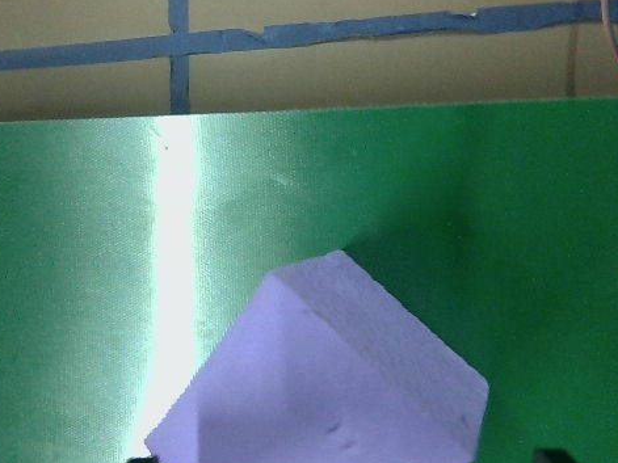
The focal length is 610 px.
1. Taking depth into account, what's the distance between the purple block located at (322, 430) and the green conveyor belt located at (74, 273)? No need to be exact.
13 centimeters
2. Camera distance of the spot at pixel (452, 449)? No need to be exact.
12 centimeters
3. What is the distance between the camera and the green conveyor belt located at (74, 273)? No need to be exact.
22 centimeters
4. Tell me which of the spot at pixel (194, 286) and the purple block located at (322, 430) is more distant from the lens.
the spot at pixel (194, 286)
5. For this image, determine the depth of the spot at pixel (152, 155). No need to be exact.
21 centimeters
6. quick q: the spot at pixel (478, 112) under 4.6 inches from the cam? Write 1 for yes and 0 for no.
0
